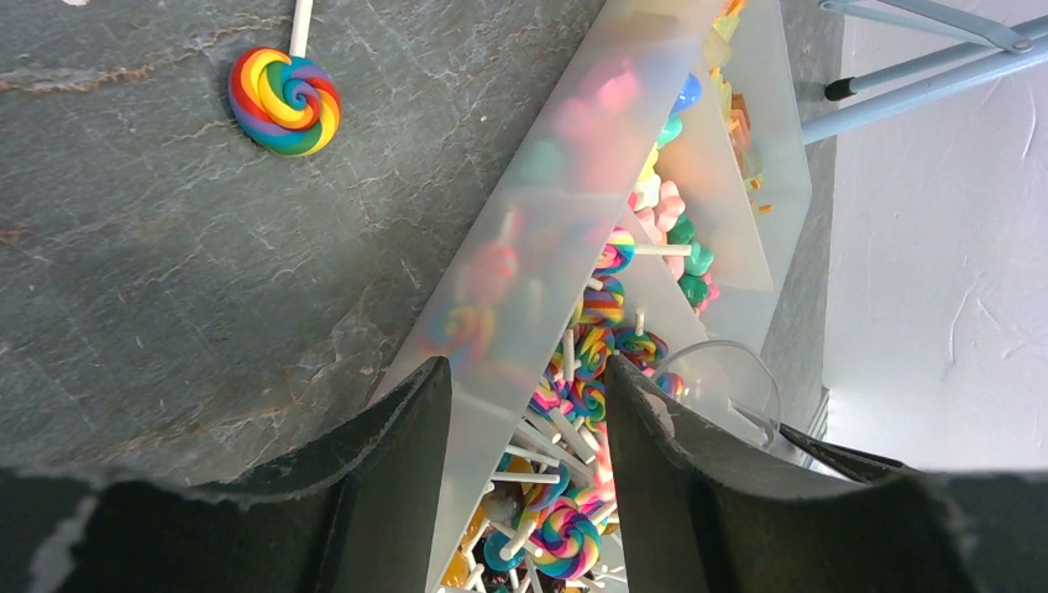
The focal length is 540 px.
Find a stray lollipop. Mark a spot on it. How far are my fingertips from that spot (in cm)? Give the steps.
Where the fingertips would meet: at (525, 365), depth: about 14.9 cm
Stray lollipop: at (286, 105), depth: about 12.9 cm
Forward = object depth - fingertip depth = 12.9 - 14.9 = -2.0 cm
Right of the fingertips: about -5.8 cm
Down from the fingertips: about -6.5 cm
Distance = sqrt(forward^2 + right^2 + down^2) = sqrt((-2.0)^2 + (-5.8)^2 + (-6.5)^2) = 8.9 cm
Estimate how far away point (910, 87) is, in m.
0.30
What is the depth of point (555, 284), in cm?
15.9
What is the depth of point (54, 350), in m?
0.11
